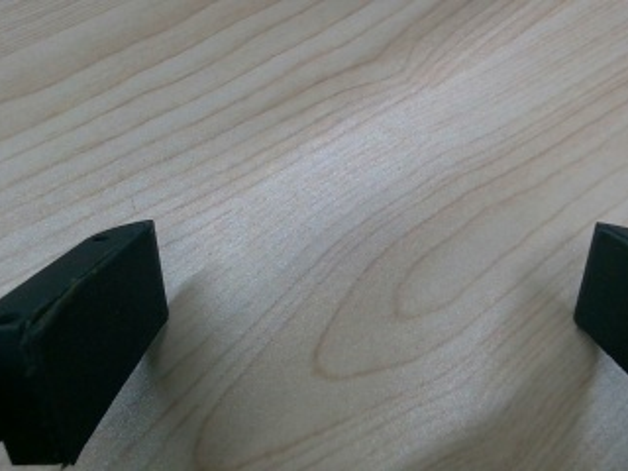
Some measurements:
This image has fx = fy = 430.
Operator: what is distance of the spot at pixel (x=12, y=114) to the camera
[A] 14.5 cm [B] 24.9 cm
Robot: [A] 14.5 cm
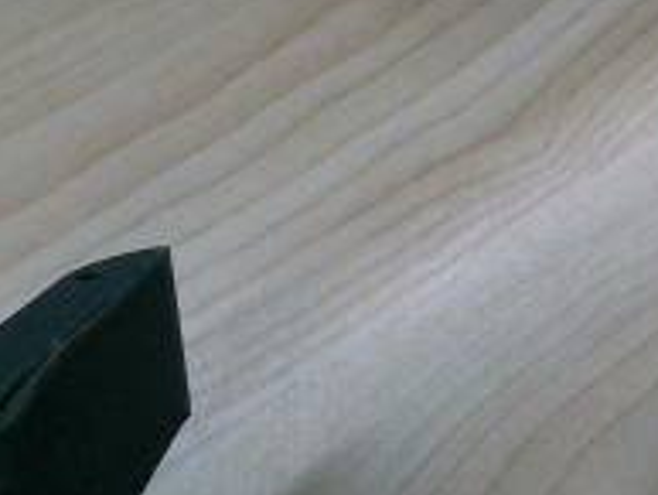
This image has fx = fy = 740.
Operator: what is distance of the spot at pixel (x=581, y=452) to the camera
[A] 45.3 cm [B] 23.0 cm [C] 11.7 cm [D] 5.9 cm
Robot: [C] 11.7 cm
